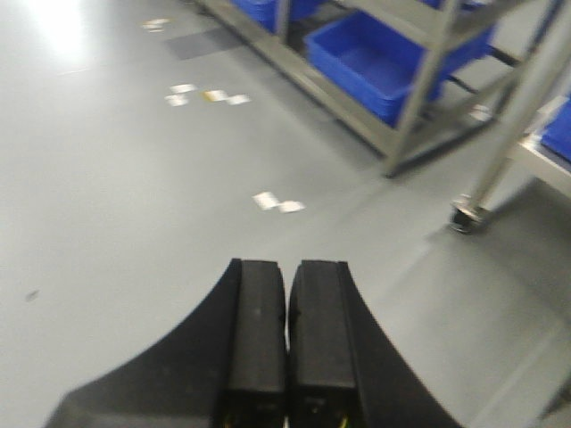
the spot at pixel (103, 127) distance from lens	1.56 m
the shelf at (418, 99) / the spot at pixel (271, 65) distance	0.82 m
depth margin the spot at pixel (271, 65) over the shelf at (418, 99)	0.62 m
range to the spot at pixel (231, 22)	2.03 m
